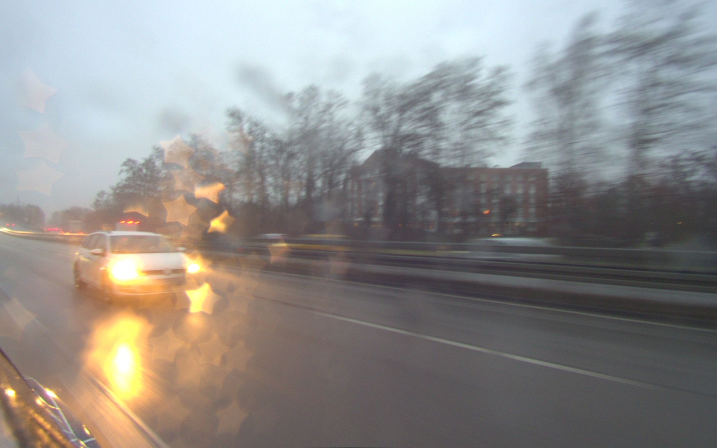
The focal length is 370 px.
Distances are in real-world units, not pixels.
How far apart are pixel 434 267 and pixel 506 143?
2591cm

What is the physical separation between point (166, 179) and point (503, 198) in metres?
63.4

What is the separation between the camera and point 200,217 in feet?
223

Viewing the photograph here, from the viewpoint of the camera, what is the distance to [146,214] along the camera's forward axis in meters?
72.0

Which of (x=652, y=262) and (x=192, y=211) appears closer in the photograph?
(x=652, y=262)

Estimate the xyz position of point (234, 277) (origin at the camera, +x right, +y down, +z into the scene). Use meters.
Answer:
(-3.74, 1.68, 11.81)

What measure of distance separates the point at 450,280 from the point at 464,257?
75 centimetres

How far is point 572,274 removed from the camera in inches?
318

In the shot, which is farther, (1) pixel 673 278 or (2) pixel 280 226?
(2) pixel 280 226

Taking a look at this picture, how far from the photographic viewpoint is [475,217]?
33195 millimetres

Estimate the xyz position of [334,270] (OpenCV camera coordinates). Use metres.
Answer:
(-0.62, 1.56, 12.56)

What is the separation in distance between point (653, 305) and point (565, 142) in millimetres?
27029

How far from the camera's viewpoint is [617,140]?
78.9 ft

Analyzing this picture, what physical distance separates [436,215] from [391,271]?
82.5 ft

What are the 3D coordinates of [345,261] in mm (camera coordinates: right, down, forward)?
(-266, 1272, 12626)

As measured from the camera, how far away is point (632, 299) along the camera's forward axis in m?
7.79

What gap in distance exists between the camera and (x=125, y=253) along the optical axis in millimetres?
9102

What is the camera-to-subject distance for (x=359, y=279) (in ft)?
37.7

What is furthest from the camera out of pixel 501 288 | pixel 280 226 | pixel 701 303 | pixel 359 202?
pixel 280 226

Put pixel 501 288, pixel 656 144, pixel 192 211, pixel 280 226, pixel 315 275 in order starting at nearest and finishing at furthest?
1. pixel 501 288
2. pixel 315 275
3. pixel 656 144
4. pixel 280 226
5. pixel 192 211

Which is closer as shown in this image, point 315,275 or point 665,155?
point 315,275

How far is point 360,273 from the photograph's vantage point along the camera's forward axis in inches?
477

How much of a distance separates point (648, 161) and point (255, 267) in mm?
27205
